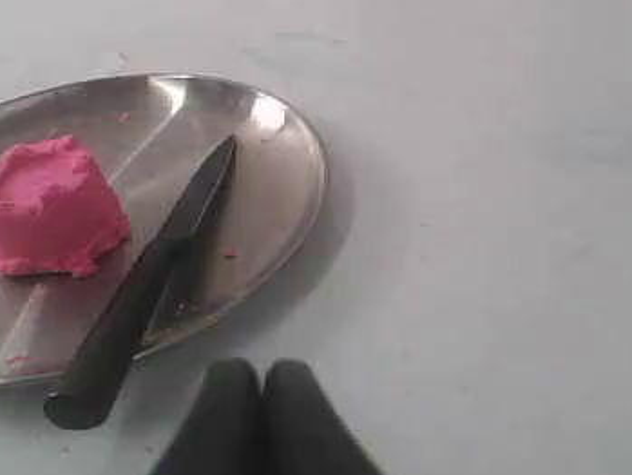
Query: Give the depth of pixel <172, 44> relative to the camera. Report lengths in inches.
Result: 23.1
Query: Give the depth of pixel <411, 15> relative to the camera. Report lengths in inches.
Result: 23.0
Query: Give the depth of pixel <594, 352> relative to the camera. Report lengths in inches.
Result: 13.5
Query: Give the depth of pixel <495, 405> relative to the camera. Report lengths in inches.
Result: 12.9
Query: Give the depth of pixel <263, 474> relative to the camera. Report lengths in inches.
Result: 3.5
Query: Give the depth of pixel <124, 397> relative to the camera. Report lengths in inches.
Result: 13.4
